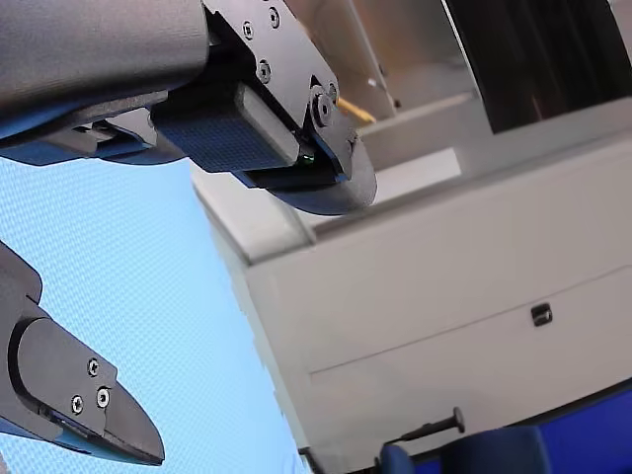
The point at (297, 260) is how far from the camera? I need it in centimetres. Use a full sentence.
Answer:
Seen from the camera, the point at (297, 260) lies at a depth of 257.2 centimetres.
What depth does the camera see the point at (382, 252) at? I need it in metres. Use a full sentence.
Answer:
The point at (382, 252) lies at roughly 2.471 metres from the camera.
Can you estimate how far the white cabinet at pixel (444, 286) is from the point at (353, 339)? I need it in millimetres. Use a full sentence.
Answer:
The distance from the point at (353, 339) to the white cabinet at pixel (444, 286) is 418 millimetres.
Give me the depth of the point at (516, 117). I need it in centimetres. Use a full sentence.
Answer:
The point at (516, 117) lies at roughly 225.1 centimetres from the camera.
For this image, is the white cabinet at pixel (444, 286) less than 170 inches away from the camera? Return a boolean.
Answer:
True
